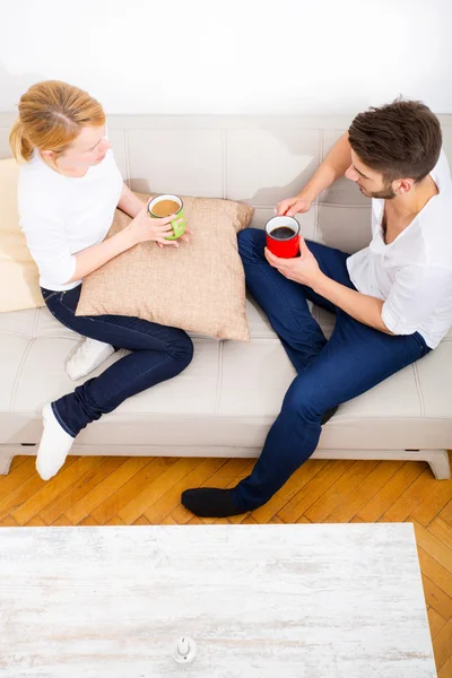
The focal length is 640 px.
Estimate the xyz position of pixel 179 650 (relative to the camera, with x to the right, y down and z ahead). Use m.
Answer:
(-0.10, 0.64, 1.32)

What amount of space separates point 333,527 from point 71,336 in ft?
3.05

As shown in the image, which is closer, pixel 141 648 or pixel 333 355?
pixel 141 648

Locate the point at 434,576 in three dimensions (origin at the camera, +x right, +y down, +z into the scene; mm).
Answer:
(596, 680, 1829)

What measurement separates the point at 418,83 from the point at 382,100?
0.36 feet

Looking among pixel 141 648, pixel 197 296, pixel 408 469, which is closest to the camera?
pixel 141 648

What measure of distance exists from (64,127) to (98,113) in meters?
0.09

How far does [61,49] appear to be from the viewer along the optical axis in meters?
1.86

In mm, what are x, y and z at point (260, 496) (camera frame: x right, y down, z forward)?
(99, 452, 1834)

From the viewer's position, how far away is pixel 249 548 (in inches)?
57.4

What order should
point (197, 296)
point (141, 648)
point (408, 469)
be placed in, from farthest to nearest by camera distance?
point (408, 469)
point (197, 296)
point (141, 648)

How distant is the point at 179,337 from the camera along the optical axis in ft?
5.73

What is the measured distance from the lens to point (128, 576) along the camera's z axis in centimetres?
144

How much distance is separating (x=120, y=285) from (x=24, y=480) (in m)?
0.80

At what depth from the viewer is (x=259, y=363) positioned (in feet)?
5.87

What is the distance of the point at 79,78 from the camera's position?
6.32ft

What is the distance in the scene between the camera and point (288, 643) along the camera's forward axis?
4.42 ft

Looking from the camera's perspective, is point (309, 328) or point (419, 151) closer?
point (419, 151)

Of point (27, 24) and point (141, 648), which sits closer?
point (141, 648)

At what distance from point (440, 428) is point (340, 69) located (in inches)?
41.8

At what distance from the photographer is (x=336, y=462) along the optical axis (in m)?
2.06

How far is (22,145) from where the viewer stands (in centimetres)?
151

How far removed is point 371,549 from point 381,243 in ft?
2.48
